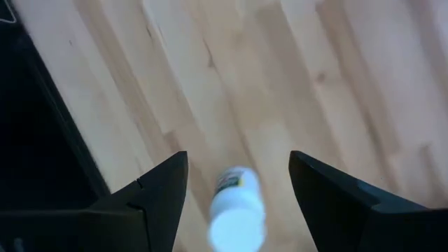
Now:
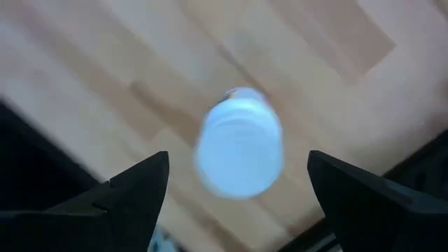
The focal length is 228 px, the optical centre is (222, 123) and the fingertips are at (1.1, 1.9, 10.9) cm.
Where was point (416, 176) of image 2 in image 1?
out of view
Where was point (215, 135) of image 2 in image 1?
[225, 220]
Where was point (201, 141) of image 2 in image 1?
[214, 220]
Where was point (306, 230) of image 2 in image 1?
out of view
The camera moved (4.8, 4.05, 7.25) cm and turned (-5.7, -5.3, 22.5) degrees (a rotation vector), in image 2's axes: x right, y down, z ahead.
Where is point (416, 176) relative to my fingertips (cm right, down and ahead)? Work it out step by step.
Same point in image 1: out of view, so can't triangulate
Depth by eye ≈ 17.7 cm
Right of the camera ≈ 15.3 cm
Down from the camera ≈ 4.2 cm
Offset = (right, down, depth) - fingertips = (15.3, 4.2, 17.7) - (1.1, 1.9, 10.9) = (14.2, 2.3, 6.8) cm
Would closing now pinch that exact spot? no
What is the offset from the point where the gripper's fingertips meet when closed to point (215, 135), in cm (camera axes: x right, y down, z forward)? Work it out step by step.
Same point in image 1: (225, 220)
Lens distortion: small
Without the rotation = (225, 220) rotated by (5.7, 5.3, -22.5) degrees = (277, 184)
Parallax in x = 277 - 215 = 62 px
Pixels from centre = 277 - 222 = 55 px
Depth = (focal length * move right - pixels from centre * move ahead) / parallax = (228 * 4.8 - 55 * 7.25) / 62 = (1094.4 - 398.75) / 62 = 695.65 / 62 = 11.2 cm
Right of the camera = (x - centre x) * depth / focal length = (215 - 222) * 11.2 / 228 = -0.3 cm
Down from the camera = (y - centre y) * depth / focal length = (135 - 123) * 11.2 / 228 = 0.6 cm
Offset = (right, down, depth) - fingertips = (-0.3, 0.6, 11.2) - (1.1, 1.9, 10.9) = (-1.4, -1.3, 0.3) cm
Would closing now pinch that exact spot? maybe
